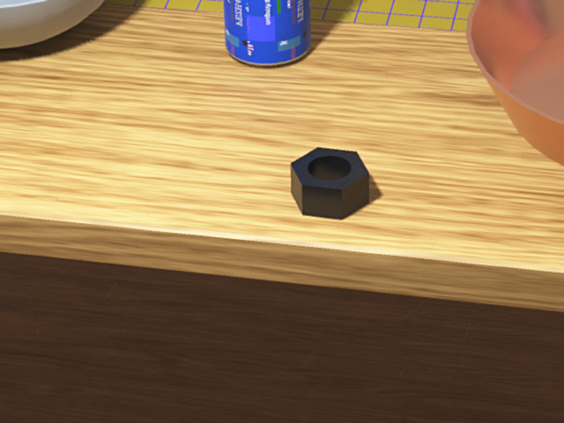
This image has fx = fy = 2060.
**Question:** Where along the depth axis is the nut seen at <330, 183>, counting from the camera?
**Answer:** ~1116 millimeters

**Question:** Where along the depth axis is the spot at <273, 206>, counting from the camera?
**Answer:** ~1136 millimeters

**Question:** Where along the depth axis is the spot at <346, 409>, counting from the camera?
**Answer:** ~2009 millimeters

**Question:** Where along the depth axis is the spot at <312, 191>, counting from the camera?
**Answer:** ~1117 millimeters

**Question:** Where along the depth axis is the spot at <315, 348>, counting from the camera?
**Answer:** ~2088 millimeters

**Question:** Where along the depth axis is the spot at <535, 96>, counting from the camera?
**Answer:** ~1215 millimeters

